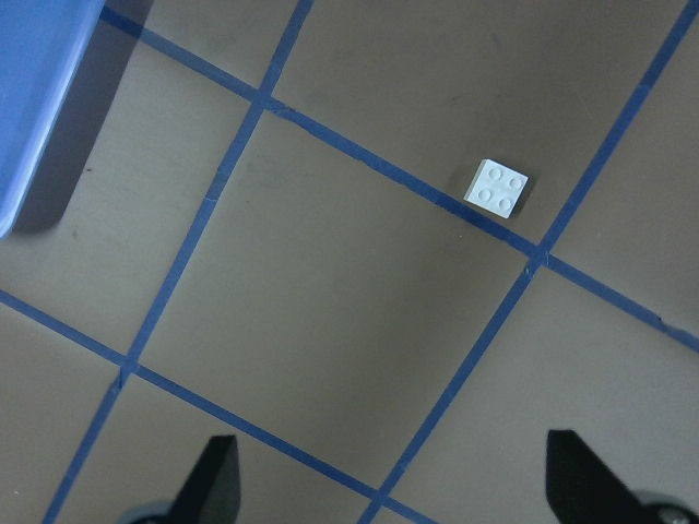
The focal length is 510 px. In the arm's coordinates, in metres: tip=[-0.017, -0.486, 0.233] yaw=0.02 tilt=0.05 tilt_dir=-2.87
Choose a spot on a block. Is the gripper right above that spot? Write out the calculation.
Block: at (496, 188)
Spot straight below the gripper: (382, 298)
Offset right in the picture ≈ 0.082 m
Offset up in the picture ≈ 0.083 m
Picture right, in the arm's axes = (cos(yaw), sin(yaw)) = (cos(0.02), sin(0.02)) = (1.000, 0.020)
Picture up, in the arm's axes = (-sin(yaw), cos(yaw)) = (-0.020, 1.000)
Move = offset right × picture right + offset up × picture up = 0.082 × (1.000, 0.020) + 0.083 × (-0.020, 1.000) = (0.080, 0.085) m
New position = tip + move = (-0.017, -0.486) + (0.080, 0.085) = (0.063, -0.401) m
Distance to move = √(0.080² + 0.085²) = 0.117 m
Lined up (within 0.02 m)? 0.117 ≥ 0.02, so no
